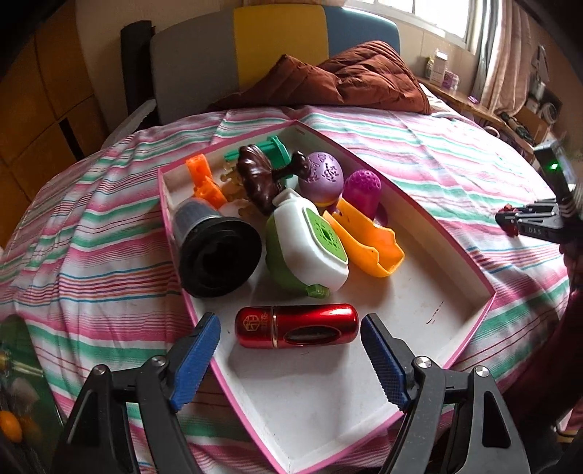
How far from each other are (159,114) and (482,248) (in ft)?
3.686

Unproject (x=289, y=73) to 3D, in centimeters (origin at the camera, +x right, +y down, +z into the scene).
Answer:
(-0.1, -32.9, 30.8)

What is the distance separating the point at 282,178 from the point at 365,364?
0.156 meters

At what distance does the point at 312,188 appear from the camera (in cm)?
18.3

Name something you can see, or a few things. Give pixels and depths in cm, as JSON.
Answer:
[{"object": "shiny red capsule", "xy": [295, 325], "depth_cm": 11.9}, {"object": "pink-rimmed white box", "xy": [430, 292], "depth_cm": 15.1}, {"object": "brown quilt", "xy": [364, 77], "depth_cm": 35.5}, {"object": "black cup", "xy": [215, 252], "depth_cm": 13.6}, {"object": "orange scoop", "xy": [368, 241], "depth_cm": 15.9}, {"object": "orange clip", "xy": [207, 182], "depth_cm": 19.3}]

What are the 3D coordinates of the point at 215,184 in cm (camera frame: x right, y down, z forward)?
(-7.0, -6.6, 19.4)

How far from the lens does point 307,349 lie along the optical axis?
0.134m

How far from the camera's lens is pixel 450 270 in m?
0.154

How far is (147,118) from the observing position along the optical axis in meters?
0.644

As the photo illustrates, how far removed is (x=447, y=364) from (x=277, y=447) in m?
0.111

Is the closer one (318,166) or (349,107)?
(318,166)

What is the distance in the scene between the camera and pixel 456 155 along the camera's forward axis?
1.003 feet

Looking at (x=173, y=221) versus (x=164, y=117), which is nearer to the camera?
(x=173, y=221)

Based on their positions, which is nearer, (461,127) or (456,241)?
(456,241)

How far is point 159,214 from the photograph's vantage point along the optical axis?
0.217m

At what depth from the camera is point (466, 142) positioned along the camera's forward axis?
35.6 cm

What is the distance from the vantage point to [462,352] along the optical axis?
0.122m
